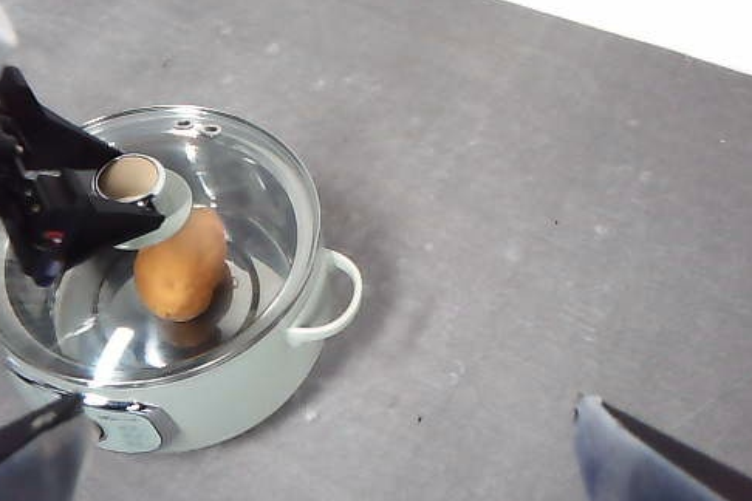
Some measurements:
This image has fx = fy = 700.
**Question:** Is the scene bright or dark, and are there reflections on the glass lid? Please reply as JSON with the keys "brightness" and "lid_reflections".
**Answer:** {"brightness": "bright", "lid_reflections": true}

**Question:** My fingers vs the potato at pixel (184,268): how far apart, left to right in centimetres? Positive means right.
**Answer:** -10.9

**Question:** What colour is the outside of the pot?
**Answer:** The outside of the pot is a pale, minty green.

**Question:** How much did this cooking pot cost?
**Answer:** The photo can't tell us.

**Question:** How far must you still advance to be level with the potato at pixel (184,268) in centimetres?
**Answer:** 36.7

